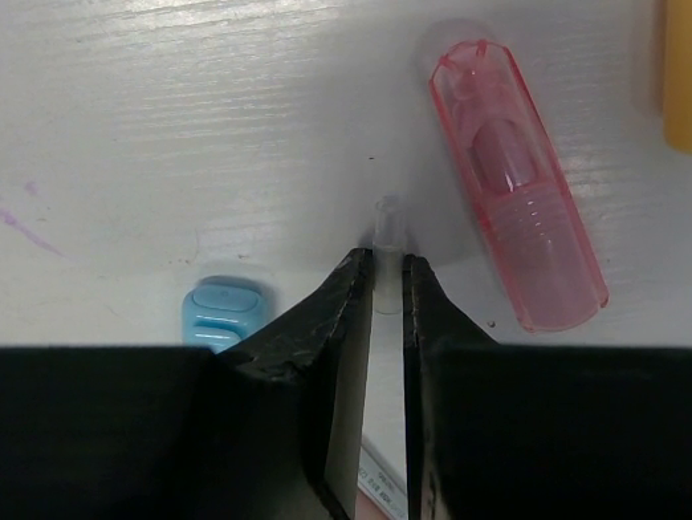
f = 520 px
Wider than 5.7 cm? I mean the pink highlighter located at (536,238). (Y/N)
N
Estimate how far from the lens the blue highlighter located at (220,315) is. (Unit: cm) Leave out the unit.
14.3
